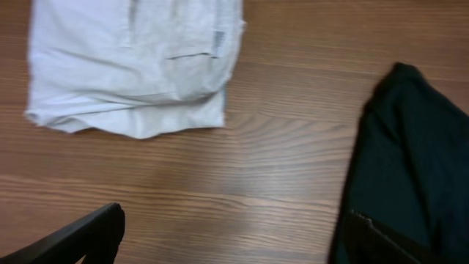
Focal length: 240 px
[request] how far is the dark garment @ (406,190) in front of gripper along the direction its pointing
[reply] around 8.1 inches
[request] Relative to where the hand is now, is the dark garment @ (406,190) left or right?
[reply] right
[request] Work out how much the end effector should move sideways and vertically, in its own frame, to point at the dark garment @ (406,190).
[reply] right 9.9 inches / down 6.2 inches
